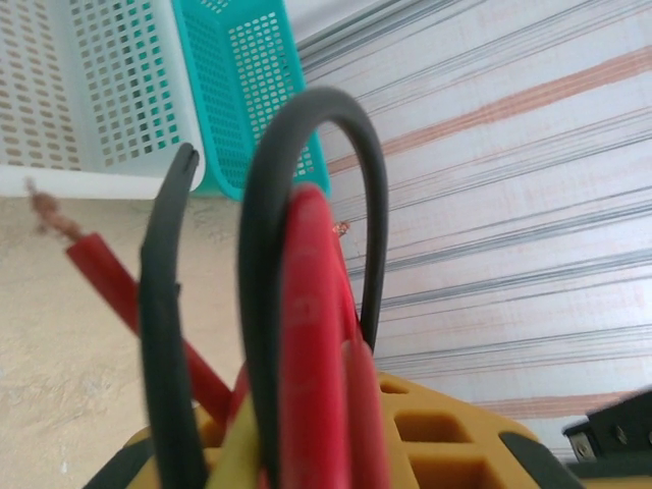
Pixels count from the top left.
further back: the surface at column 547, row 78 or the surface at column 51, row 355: surface at column 547, row 78
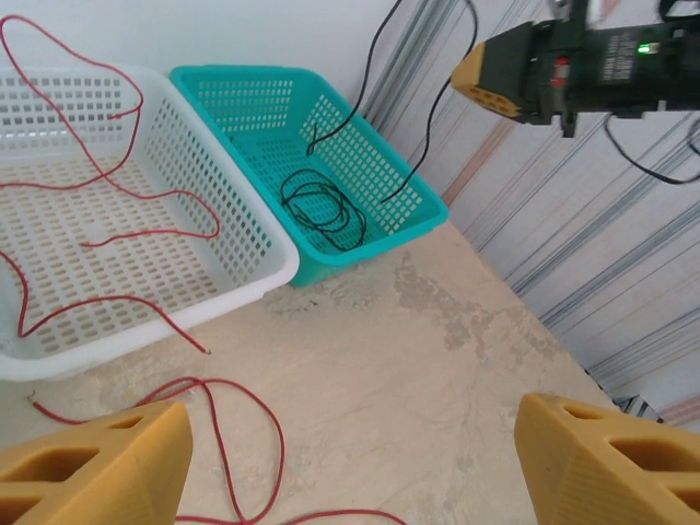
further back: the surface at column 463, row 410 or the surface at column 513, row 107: surface at column 463, row 410
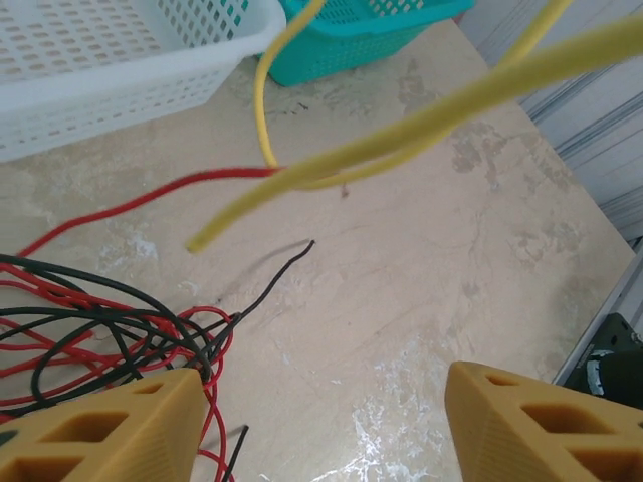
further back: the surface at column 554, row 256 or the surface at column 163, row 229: surface at column 554, row 256
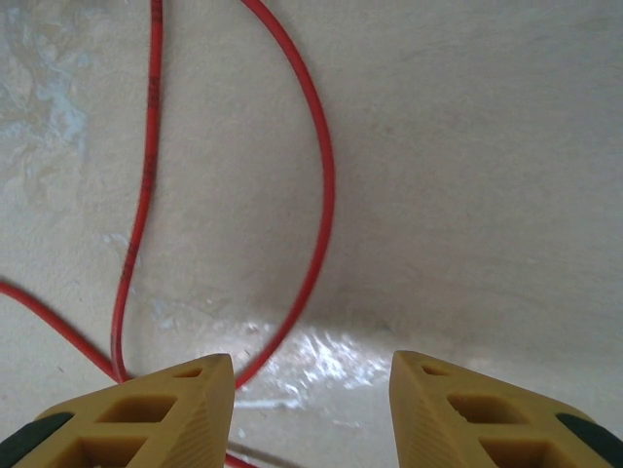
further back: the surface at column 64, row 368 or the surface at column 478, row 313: surface at column 64, row 368
